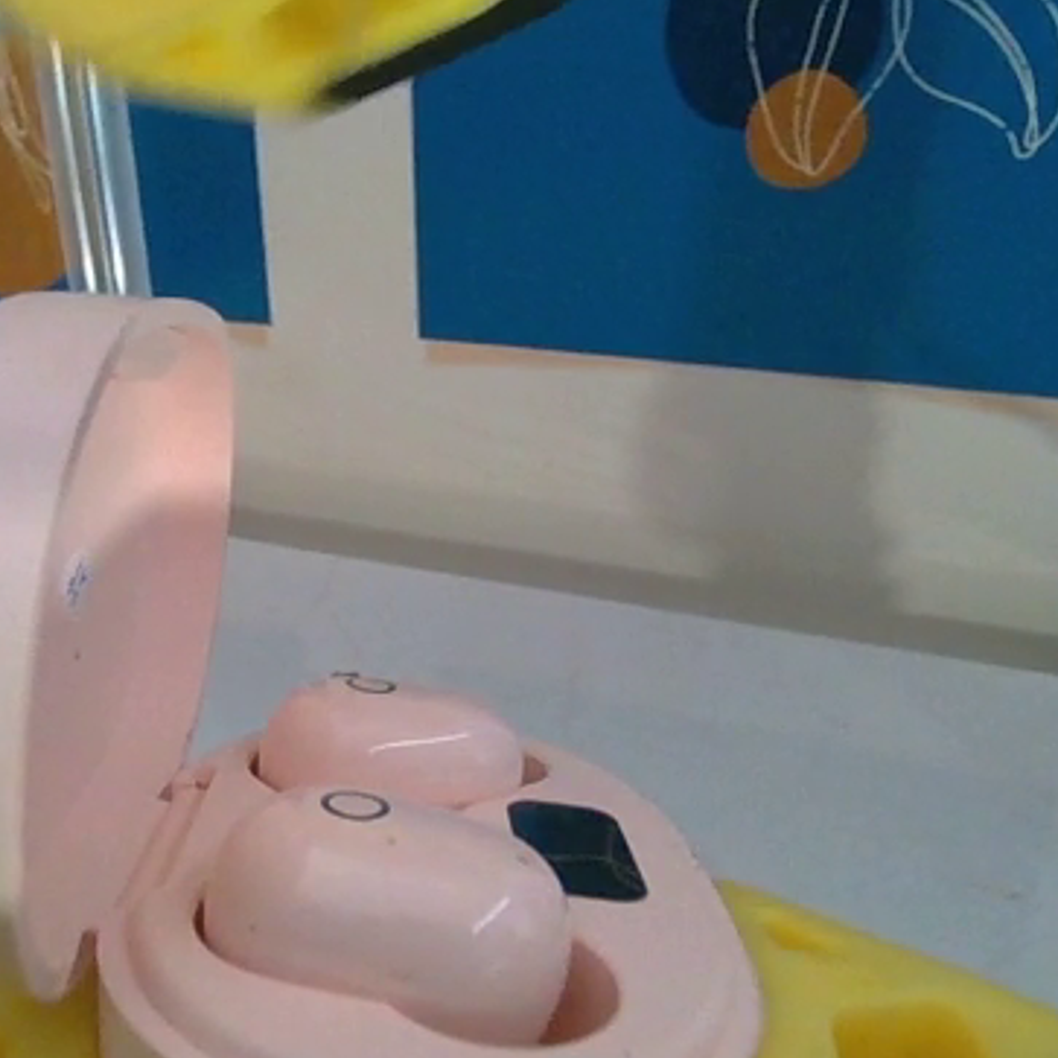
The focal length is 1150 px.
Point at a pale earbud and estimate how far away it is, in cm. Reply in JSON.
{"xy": [354, 893], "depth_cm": 6.0}
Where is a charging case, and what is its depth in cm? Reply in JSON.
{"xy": [36, 858], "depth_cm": 5.8}
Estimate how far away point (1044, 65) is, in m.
0.550
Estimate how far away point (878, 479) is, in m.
0.663
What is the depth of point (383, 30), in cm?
13.0
